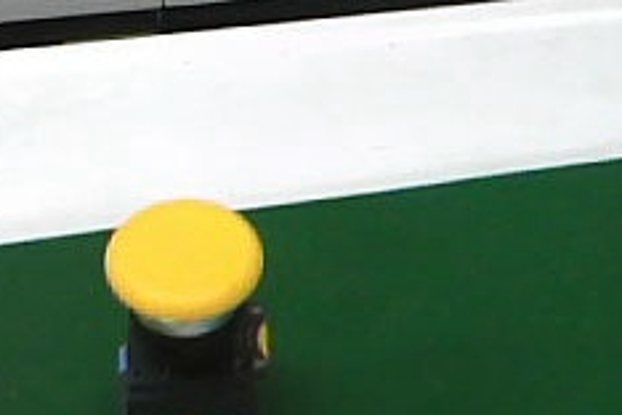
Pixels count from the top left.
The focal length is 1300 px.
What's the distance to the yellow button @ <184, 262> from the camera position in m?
The depth is 0.324 metres.
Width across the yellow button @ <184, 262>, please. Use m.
I'd say 0.038 metres.
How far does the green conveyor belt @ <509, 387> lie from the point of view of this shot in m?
Somewhere near 0.382 metres.
